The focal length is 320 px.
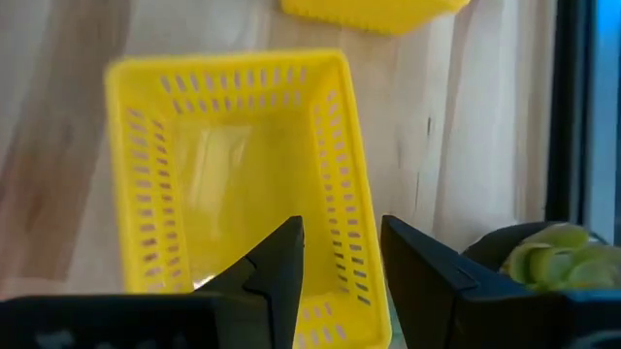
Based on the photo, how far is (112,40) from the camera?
196 mm

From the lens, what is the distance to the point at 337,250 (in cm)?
19.9

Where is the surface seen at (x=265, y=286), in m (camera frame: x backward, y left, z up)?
(-0.060, 0.009, -0.021)

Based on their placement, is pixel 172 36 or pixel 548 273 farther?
pixel 172 36

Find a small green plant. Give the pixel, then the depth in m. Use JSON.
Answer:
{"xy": [539, 258], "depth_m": 0.159}

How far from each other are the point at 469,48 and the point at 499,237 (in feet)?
0.52

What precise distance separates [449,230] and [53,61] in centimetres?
28.4

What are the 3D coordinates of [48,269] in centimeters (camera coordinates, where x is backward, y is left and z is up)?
(-17.5, 15.0, -5.3)

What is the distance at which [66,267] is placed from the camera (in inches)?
6.98

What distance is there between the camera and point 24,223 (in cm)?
17.5

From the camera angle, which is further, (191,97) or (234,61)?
(191,97)

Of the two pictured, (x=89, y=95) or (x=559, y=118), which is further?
(x=559, y=118)

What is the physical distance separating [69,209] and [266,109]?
13.0cm

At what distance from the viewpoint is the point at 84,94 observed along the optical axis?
0.622ft

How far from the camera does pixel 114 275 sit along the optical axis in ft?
0.60

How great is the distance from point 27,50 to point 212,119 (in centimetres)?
11.3

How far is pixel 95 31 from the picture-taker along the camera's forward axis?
0.638 ft

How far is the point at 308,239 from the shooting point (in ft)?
0.68
